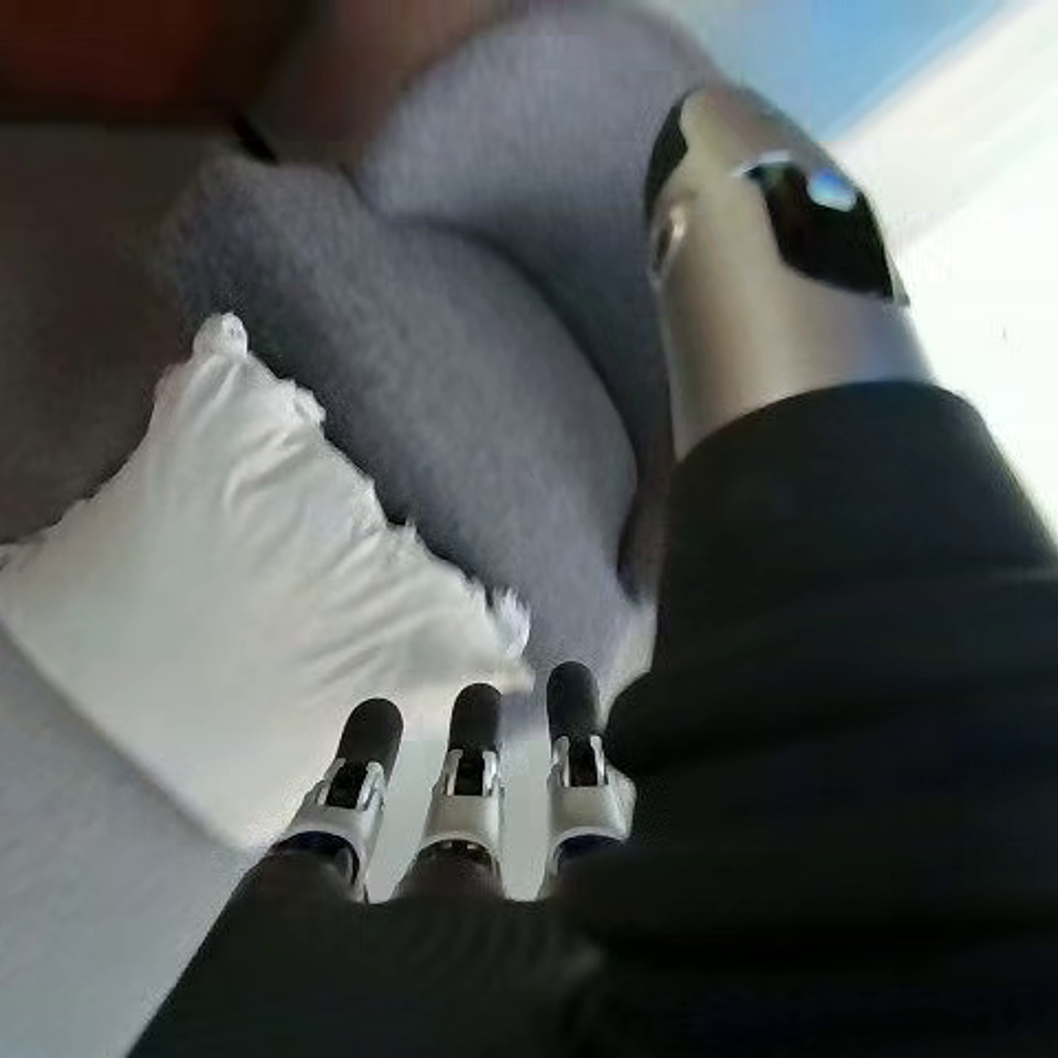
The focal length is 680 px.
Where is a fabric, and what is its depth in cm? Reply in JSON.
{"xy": [232, 596], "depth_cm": 56.8}
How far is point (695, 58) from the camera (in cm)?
95.1
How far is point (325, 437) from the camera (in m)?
0.68
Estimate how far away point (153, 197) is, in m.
1.15
